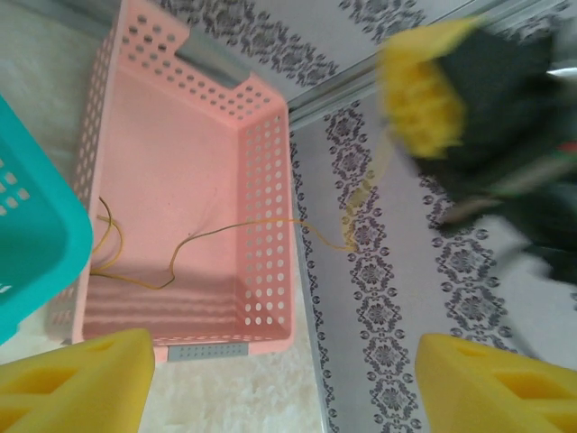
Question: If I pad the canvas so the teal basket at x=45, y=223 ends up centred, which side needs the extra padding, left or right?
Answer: Left

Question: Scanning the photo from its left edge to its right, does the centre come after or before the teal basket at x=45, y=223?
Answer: After

